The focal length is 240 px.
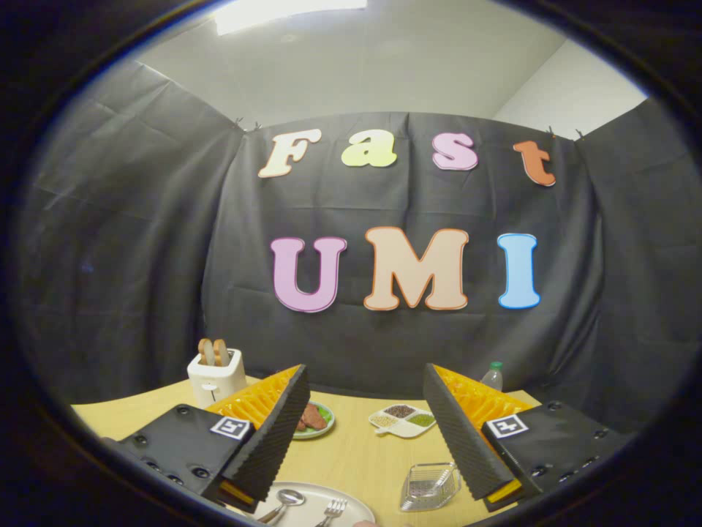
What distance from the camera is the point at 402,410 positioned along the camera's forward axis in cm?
53.3

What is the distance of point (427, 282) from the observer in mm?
723

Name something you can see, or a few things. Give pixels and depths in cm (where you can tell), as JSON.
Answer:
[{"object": "white toaster", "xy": [216, 375], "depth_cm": 44.0}, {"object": "bottle", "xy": [493, 376], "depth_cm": 41.0}, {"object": "wire cutlery holder", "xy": [430, 486]}, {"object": "metal spoon", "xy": [284, 502]}, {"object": "white plate", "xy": [346, 502]}]

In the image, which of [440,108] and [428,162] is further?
[440,108]

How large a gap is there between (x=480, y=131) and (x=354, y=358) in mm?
1128

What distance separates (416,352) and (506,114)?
6.077ft

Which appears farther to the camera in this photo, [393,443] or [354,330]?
[354,330]

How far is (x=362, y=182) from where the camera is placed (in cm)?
81.4

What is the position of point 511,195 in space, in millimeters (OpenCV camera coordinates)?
(568, -290, 690)

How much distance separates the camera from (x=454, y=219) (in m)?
0.732

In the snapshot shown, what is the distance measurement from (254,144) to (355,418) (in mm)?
1316

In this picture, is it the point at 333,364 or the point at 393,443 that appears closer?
the point at 393,443

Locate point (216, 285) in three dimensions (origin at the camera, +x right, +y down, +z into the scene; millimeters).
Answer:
(-562, 99, 886)

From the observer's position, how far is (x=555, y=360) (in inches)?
21.74

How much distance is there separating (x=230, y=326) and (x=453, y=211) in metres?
0.973

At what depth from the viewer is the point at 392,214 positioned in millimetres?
774

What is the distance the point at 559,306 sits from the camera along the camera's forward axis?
1.914 feet

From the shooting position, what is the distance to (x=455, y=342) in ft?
2.216
